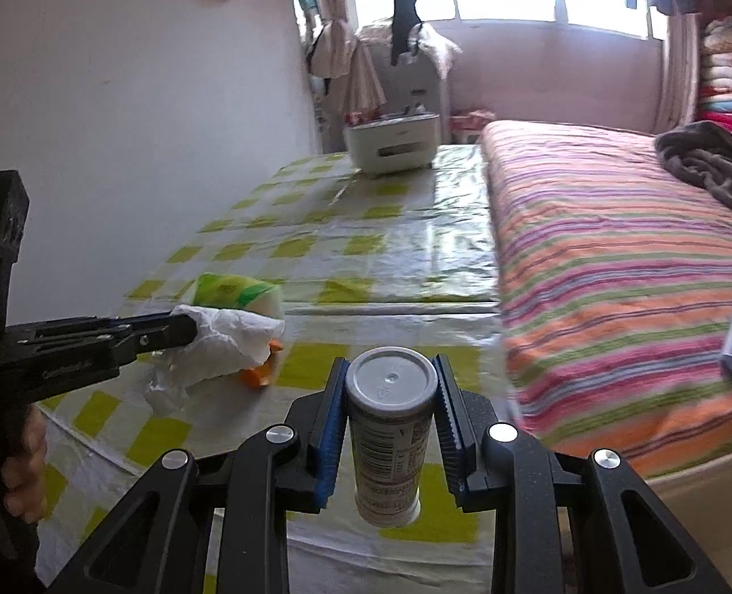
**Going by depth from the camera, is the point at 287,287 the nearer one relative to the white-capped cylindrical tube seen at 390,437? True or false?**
false

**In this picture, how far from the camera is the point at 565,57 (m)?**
1.716 m

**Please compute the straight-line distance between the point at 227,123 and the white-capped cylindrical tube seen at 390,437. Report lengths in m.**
1.116 m

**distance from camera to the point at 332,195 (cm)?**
66.2 cm

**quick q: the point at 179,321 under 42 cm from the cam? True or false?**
true

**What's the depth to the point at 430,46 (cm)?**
152.5 cm

